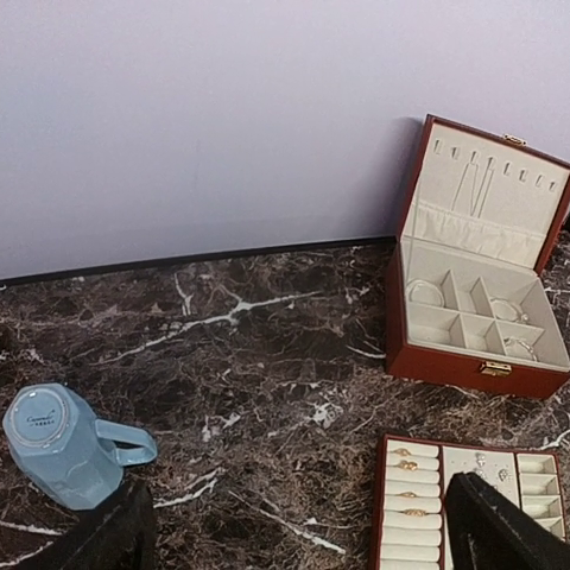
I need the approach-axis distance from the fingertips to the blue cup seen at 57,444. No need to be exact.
The blue cup seen at 57,444 is 10 cm ahead.
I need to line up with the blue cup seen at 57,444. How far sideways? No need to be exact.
Roughly 16 cm left for the blue cup seen at 57,444.
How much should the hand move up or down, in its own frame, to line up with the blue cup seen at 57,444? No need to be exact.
The gripper's vertical error to the blue cup seen at 57,444, expressed in its own frame, is 10 cm down.
